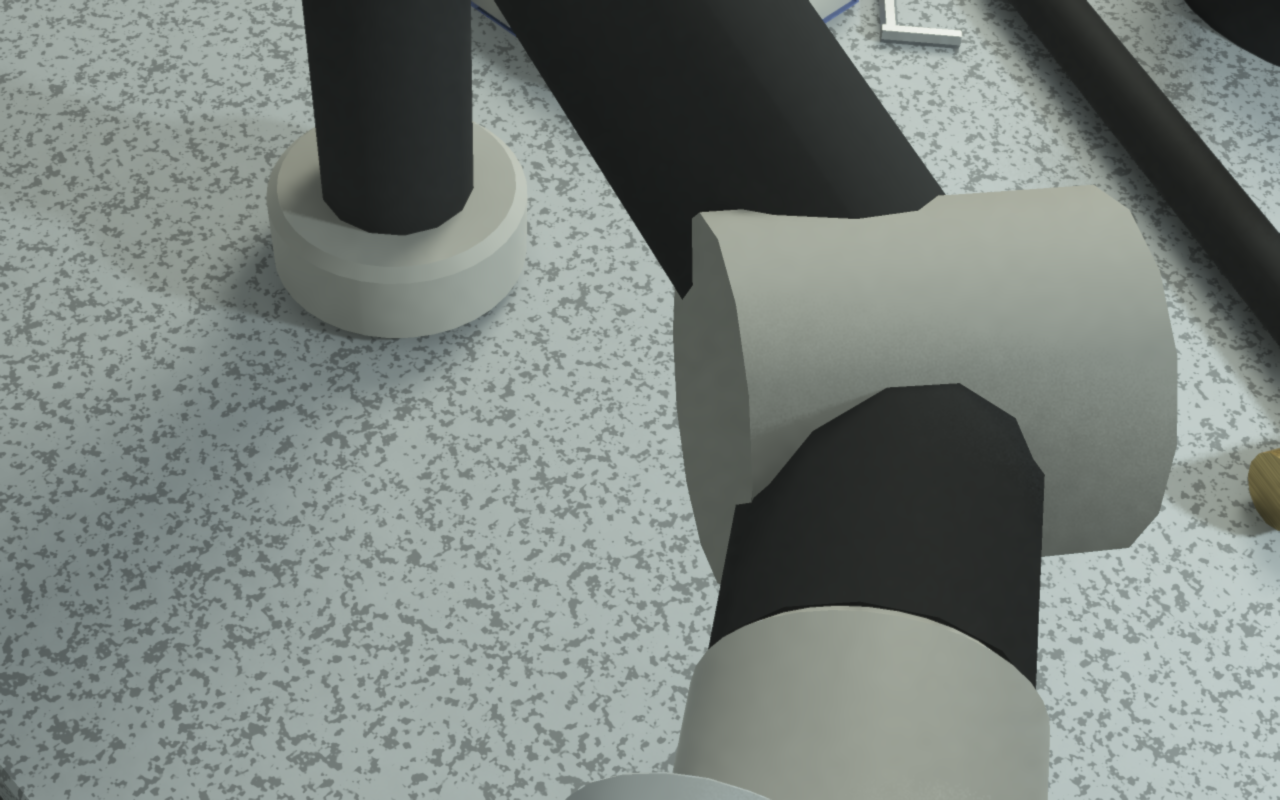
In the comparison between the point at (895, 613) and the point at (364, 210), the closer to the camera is the point at (895, 613).
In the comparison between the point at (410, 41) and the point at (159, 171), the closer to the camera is the point at (410, 41).
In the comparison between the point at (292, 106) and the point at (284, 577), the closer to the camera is the point at (284, 577).
